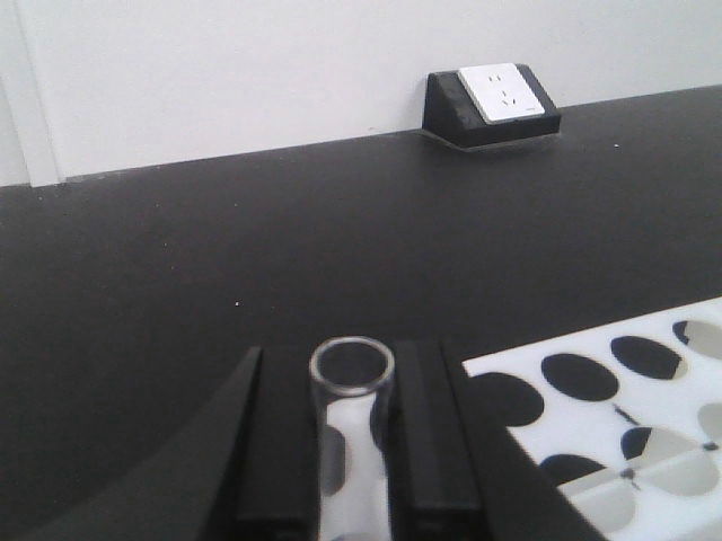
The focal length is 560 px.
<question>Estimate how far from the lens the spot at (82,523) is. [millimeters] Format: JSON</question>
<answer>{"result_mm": 65}</answer>
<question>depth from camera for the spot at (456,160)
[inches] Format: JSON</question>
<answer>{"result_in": 24.4}</answer>
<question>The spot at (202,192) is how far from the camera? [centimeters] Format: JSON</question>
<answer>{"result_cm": 53.1}</answer>
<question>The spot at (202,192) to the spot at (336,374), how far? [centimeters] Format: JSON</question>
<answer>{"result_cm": 45.3}</answer>
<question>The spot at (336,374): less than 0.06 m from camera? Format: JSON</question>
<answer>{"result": false}</answer>
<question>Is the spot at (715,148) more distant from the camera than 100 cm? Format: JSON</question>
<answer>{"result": false}</answer>
